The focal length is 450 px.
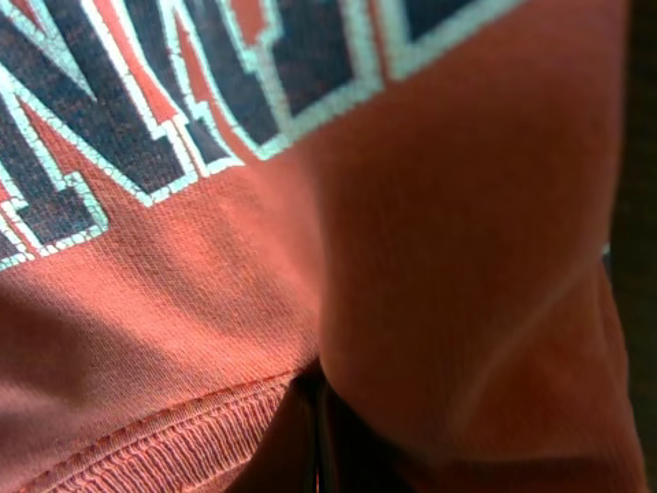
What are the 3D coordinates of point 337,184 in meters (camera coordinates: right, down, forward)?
(0.001, -0.010, 0.073)

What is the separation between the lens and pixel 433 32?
6.4cm

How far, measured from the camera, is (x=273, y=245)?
0.301ft

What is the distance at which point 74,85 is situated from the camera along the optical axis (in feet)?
0.270

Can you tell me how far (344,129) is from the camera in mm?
70

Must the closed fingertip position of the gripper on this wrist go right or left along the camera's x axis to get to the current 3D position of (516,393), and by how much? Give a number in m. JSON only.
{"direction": "right", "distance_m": 0.037}

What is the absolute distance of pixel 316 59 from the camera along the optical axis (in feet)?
0.221

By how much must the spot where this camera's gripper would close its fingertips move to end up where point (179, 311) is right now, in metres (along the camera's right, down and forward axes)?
(-0.030, -0.020, 0.005)

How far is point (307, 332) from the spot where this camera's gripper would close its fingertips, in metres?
0.016

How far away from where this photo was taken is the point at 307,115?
0.071 metres

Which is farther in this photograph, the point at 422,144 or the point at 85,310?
the point at 85,310

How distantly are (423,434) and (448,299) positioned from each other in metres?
0.025

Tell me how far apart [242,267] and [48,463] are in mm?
90

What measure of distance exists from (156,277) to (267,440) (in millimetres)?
47

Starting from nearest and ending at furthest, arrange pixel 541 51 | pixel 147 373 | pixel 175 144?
pixel 541 51, pixel 175 144, pixel 147 373

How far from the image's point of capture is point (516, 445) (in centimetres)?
8.0

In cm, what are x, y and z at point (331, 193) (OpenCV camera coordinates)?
(0.1, -0.9, 7.4)

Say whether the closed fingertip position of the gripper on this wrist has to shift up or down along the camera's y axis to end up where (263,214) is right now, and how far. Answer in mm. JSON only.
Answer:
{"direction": "up", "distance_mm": 41}

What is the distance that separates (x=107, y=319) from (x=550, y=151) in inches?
3.86

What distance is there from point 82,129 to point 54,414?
0.078 metres

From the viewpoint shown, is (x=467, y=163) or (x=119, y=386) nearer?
(x=467, y=163)

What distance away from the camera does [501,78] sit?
65mm

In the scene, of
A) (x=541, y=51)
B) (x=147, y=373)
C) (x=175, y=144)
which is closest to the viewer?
(x=541, y=51)

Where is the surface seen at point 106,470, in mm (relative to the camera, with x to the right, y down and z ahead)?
(-61, 62, 120)

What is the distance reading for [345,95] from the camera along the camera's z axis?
6.8 cm

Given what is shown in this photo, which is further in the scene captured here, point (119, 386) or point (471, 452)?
point (119, 386)

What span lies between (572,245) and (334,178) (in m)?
0.041
